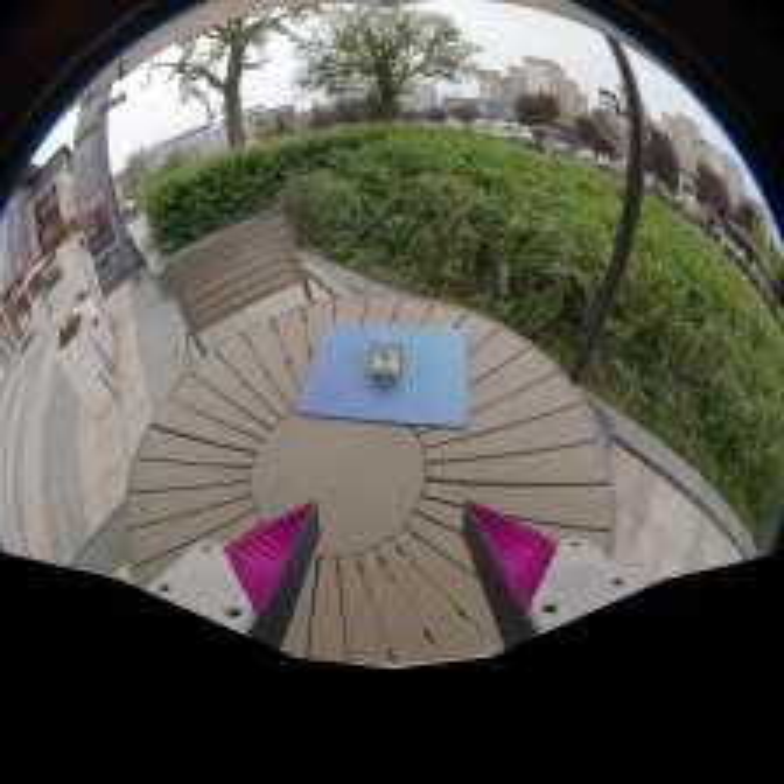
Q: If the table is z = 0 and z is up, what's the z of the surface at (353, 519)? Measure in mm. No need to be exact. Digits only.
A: 0
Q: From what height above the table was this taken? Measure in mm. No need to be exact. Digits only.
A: 371
